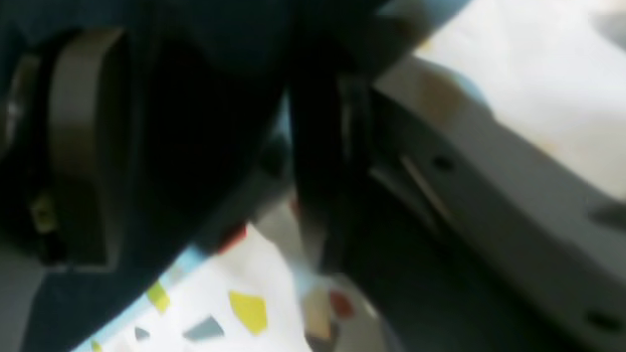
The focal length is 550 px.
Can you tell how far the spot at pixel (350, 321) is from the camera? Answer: 12.2 cm.
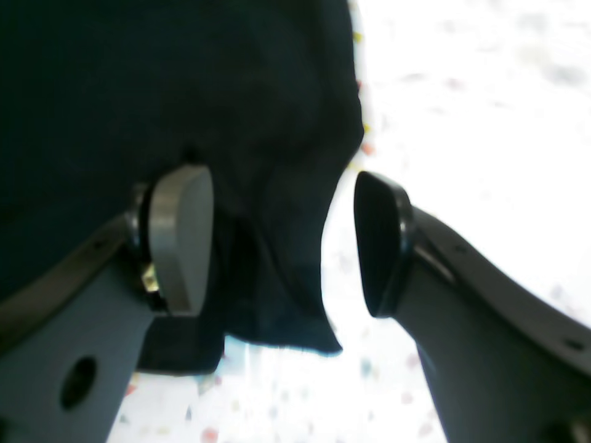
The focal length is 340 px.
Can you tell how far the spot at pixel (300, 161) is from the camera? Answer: 20.9 cm.
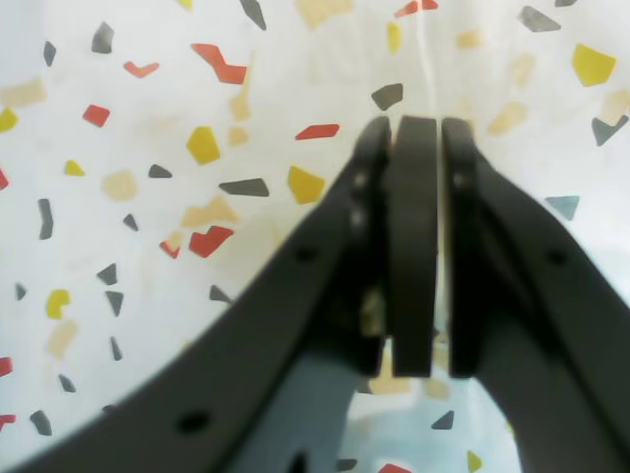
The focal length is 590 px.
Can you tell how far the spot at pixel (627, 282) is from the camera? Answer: 17.3 cm.
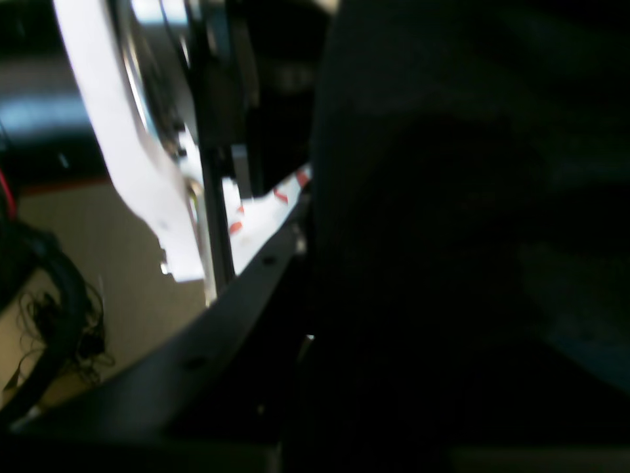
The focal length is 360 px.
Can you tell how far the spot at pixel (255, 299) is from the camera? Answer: 7.6 cm.
